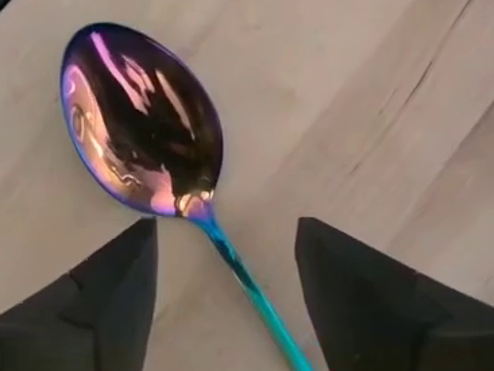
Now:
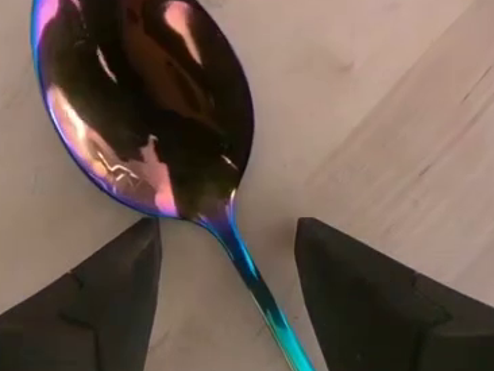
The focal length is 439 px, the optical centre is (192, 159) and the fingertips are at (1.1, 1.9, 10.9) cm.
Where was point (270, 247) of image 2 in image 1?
[244, 233]
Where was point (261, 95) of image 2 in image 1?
[229, 118]
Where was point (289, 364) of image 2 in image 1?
[263, 322]
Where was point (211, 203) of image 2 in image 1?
[196, 202]
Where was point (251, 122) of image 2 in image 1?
[223, 139]
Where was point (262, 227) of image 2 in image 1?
[237, 218]
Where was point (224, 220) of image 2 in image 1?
[207, 214]
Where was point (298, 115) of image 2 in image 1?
[257, 131]
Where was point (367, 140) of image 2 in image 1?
[310, 146]
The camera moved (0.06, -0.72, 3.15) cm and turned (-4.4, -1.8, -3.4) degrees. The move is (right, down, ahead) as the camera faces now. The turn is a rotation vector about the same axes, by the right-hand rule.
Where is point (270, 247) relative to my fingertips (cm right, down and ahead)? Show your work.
Same point in image 1: (244, 233)
Lens distortion: small
With the camera's turn undone = (244, 233) rotated by (4.4, 1.8, 3.4) degrees = (254, 202)
Shift in y = 202 - 247 = -45 px
Pixels from centre = 202 - 159 = 43 px
Depth = (focal length * move down - pixels from centre * move ahead) / shift = (439 * (-0.72) - 43 * 3.15) / (-45) = (-316.08 - 135.45) / (-45) = -451.53 / (-45) = 10.0 cm
Right of the camera = (x - centre x) * depth / focal length = (270 - 192) * 10.0 / 439 = 1.8 cm
Down from the camera = (y - centre y) * depth / focal length = (247 - 159) * 10.0 / 439 = 2.0 cm
Offset = (right, down, depth) - fingertips = (1.8, 2.0, 10.0) - (1.1, 1.9, 10.9) = (0.7, 0.1, -0.9) cm
If I closed now, would that point be between the fingertips? yes
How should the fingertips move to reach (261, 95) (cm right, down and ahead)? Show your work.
Same point in image 1: (229, 118)
Lens distortion: small
With the camera's turn undone = (229, 118) rotated by (4.4, 1.8, 3.4) degrees = (247, 86)
Shift in x = 247 - 261 = -14 px
Pixels from centre = 247 - 192 = 55 px
Depth = (focal length * move right - pixels from centre * move ahead) / shift = (439 * 0.06 - 55 * 3.15) / (-14) = (26.34 - 173.25) / (-14) = -146.91 / (-14) = 10.5 cm
Right of the camera = (x - centre x) * depth / focal length = (261 - 192) * 10.5 / 439 = 1.7 cm
Down from the camera = (y - centre y) * depth / focal length = (95 - 159) * 10.5 / 439 = -1.5 cm
Offset = (right, down, depth) - fingertips = (1.7, -1.5, 10.5) - (1.1, 1.9, 10.9) = (0.6, -3.4, -0.4) cm
If I closed now, would that point be between the fingertips? no
